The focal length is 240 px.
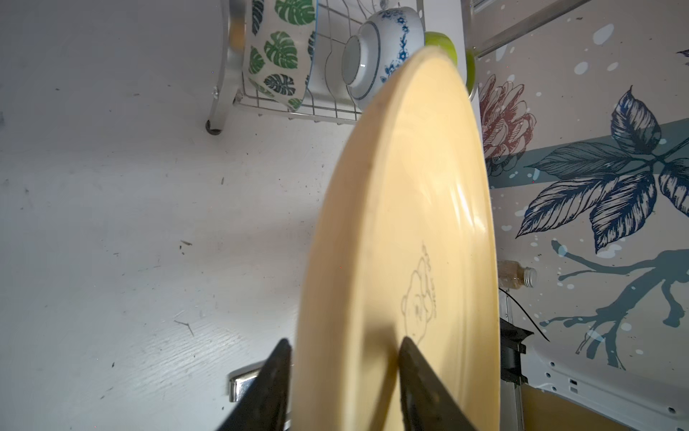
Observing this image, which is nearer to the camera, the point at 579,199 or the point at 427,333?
the point at 427,333

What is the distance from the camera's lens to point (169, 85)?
25.0 centimetres

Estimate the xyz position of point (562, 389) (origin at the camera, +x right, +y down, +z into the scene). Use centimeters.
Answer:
(32.9, 25.1, 36.3)

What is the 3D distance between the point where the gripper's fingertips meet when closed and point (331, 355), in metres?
0.041

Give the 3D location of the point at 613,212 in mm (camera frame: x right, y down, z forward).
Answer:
(604, 5, 542)

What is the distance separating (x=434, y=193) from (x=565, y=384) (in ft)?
1.415

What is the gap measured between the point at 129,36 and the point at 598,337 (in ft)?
3.302

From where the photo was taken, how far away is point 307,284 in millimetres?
69

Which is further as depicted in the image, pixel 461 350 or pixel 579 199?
pixel 579 199

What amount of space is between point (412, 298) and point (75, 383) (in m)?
0.290

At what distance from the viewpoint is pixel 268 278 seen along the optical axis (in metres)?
0.303

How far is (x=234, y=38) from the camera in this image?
161mm

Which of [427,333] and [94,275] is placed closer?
[427,333]

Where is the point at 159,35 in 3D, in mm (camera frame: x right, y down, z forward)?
(-187, -165, 246)

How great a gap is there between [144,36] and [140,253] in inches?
7.82

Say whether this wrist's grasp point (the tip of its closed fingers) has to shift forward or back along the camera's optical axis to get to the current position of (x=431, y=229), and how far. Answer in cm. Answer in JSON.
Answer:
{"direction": "forward", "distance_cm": 4.7}

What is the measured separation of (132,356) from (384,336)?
0.862 feet

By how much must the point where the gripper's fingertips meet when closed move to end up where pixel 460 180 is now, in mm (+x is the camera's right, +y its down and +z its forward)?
(80, -70, 70)

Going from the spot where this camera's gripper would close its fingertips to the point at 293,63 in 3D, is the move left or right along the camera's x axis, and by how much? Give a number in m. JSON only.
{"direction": "left", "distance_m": 0.038}

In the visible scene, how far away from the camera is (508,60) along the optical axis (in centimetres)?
66.2

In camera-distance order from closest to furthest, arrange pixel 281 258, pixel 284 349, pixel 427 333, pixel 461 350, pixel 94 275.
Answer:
pixel 284 349
pixel 427 333
pixel 461 350
pixel 94 275
pixel 281 258

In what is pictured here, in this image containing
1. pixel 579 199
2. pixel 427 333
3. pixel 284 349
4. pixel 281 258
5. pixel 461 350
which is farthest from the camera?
pixel 579 199

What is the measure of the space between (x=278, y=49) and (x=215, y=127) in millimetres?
120

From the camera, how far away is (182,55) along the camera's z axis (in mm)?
257

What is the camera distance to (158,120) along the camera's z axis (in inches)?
9.58

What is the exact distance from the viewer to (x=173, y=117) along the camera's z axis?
0.251m

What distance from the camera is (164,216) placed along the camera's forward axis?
24.4 centimetres
